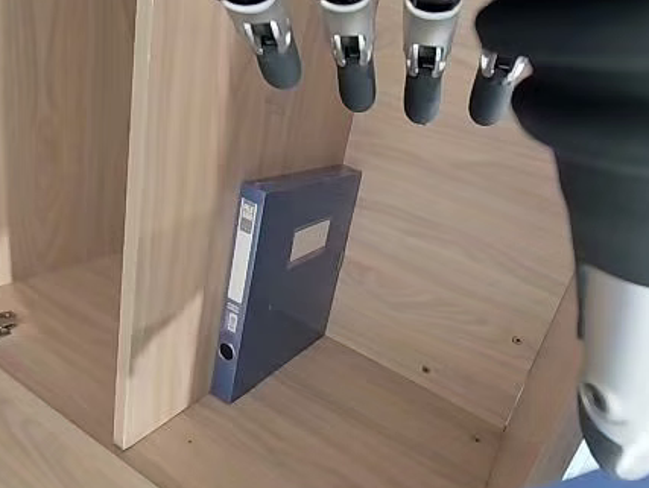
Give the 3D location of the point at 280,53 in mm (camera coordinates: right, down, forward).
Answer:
(-14, -63, 158)

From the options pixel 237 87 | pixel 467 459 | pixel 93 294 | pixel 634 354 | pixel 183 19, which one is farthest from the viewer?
pixel 93 294

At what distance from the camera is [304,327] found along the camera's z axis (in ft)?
2.280

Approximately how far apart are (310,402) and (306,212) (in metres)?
0.247

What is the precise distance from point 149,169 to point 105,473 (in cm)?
30.5

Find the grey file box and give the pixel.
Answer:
(280,275)

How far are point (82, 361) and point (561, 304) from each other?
0.600 m

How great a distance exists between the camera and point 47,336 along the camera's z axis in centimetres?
65.3

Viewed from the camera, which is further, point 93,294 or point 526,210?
point 93,294

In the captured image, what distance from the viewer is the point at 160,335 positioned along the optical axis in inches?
20.34

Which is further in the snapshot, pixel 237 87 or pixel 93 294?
pixel 93 294

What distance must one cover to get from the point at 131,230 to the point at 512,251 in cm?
44.4

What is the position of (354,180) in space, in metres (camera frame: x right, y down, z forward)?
(0.044, -0.092, 0.668)

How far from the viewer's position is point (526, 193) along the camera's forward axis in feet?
1.870

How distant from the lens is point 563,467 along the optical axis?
0.938ft

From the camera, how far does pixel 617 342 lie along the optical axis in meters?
0.059

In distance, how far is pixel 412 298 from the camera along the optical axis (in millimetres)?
684

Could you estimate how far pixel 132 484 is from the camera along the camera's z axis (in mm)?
496
